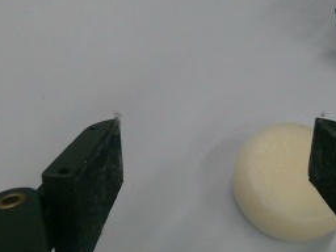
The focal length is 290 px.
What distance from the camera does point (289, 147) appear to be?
0.16m

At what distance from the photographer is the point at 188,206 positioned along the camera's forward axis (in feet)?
0.59

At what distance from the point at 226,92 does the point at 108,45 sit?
0.12 m

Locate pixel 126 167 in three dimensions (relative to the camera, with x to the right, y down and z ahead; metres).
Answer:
(-0.028, 0.028, 0.196)

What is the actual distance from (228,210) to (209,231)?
18 millimetres

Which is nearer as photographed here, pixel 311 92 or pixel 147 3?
pixel 311 92

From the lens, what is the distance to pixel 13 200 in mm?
70

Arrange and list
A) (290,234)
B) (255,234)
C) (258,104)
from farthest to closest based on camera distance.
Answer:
(258,104), (255,234), (290,234)

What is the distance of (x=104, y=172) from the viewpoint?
0.09 meters

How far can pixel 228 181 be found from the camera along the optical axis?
187mm

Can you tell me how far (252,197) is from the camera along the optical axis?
0.15 metres

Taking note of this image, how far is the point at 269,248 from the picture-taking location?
162 mm

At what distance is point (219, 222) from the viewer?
0.17m

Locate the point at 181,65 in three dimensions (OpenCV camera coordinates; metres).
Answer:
(0.012, -0.054, 0.249)

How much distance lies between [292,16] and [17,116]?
0.890ft

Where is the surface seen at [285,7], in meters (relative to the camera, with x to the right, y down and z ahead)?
(0.125, -0.127, 0.292)

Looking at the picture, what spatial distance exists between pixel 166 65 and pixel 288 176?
0.14 meters

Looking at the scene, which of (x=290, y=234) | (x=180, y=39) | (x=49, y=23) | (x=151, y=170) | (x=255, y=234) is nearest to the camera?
(x=290, y=234)

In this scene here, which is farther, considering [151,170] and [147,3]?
[147,3]

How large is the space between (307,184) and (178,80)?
132 millimetres

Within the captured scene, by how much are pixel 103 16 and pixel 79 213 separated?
0.861ft

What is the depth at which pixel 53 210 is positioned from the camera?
0.07 metres

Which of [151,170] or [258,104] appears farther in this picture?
[258,104]
